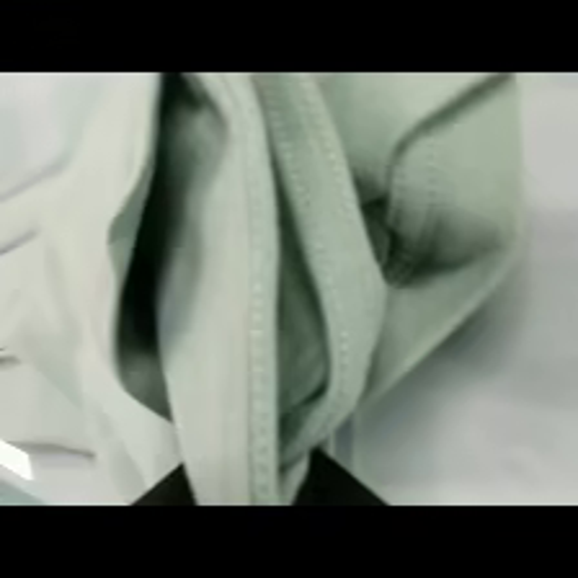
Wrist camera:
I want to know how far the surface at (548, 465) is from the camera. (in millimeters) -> 151 mm.
